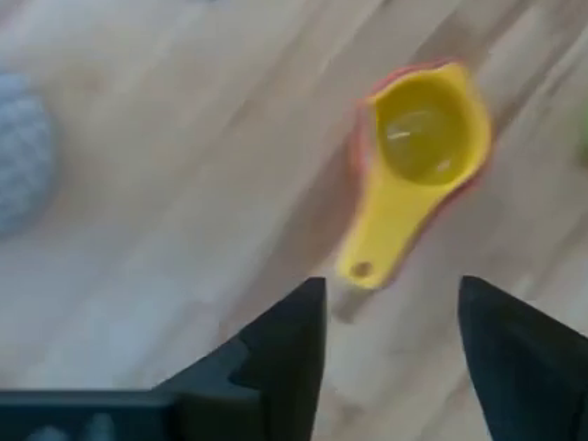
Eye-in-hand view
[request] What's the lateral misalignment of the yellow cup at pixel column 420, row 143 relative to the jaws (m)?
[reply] I'd say 0.030 m right.
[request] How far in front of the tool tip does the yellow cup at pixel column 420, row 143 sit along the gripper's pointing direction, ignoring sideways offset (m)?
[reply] Close to 0.198 m.
